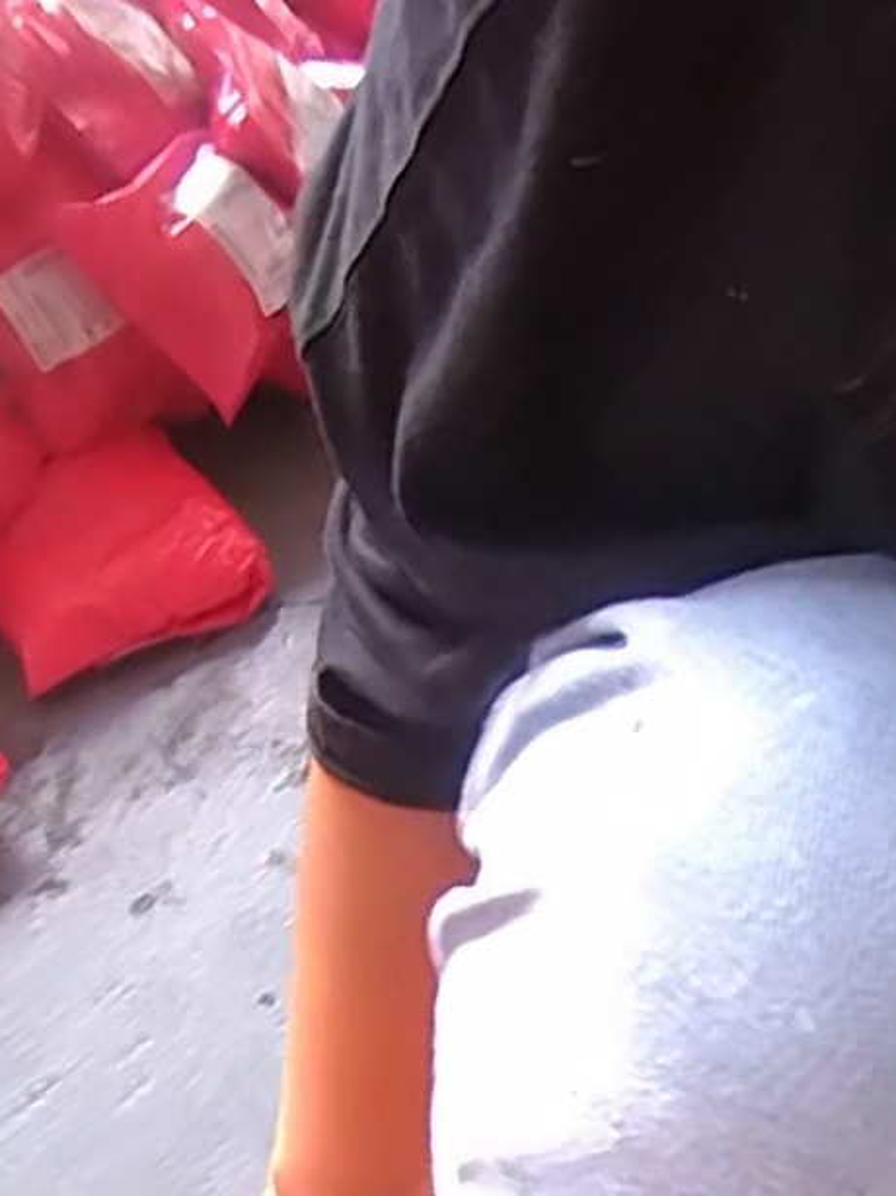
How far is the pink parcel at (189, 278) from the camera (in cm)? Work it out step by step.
Edges: (122, 186), (297, 374)
Real span ≈ 18.8 cm
Apparent span = √((297 - 122)² + (374 - 186)²) = 257 px
Focal length ≈ 1300 px
Depth = focal length · real span / apparent span = 1300 · 18.8 / 257 = 95.1 cm
